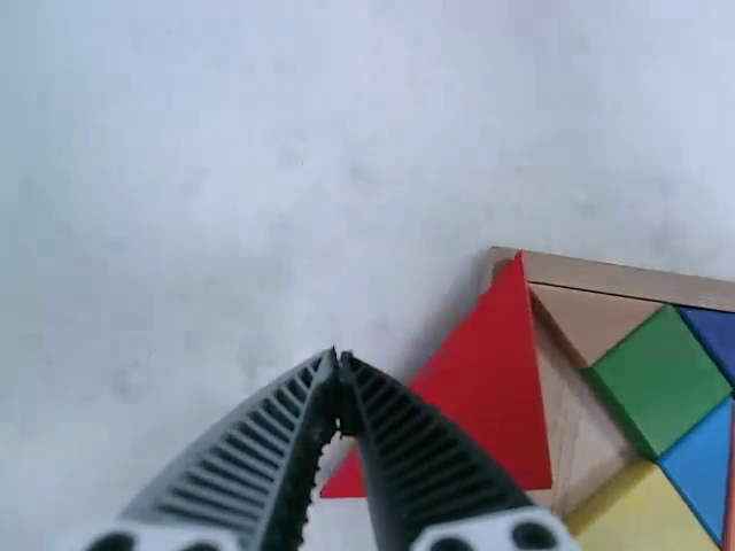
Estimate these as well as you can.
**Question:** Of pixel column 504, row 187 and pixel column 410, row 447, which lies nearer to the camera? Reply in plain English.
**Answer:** Pixel column 410, row 447, by the look of it.

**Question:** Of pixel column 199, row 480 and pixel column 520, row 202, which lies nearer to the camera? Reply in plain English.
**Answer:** Pixel column 199, row 480, by the look of it.

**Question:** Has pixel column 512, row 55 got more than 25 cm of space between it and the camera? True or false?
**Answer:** false

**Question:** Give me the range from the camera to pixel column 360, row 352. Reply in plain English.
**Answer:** It's about 15.2 cm away.

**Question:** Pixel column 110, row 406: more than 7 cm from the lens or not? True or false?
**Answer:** true

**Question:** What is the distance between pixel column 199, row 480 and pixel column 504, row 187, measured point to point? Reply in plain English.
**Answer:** Around 11.8 cm.

